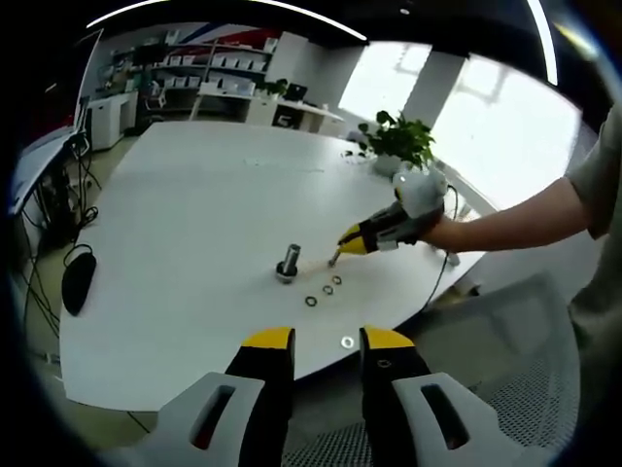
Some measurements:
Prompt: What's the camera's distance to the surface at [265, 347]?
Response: 8.5 cm.

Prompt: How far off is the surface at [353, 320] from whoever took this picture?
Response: 31.5 cm.

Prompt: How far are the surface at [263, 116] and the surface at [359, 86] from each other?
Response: 243.4 cm.

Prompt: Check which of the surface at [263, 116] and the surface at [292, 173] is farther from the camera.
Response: The surface at [263, 116].

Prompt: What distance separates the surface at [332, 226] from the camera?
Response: 49.4 cm.

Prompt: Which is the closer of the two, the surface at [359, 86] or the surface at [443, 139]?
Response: The surface at [443, 139].

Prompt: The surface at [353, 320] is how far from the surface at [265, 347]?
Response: 25.7 cm.

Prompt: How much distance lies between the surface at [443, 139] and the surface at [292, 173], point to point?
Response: 281.4 cm.

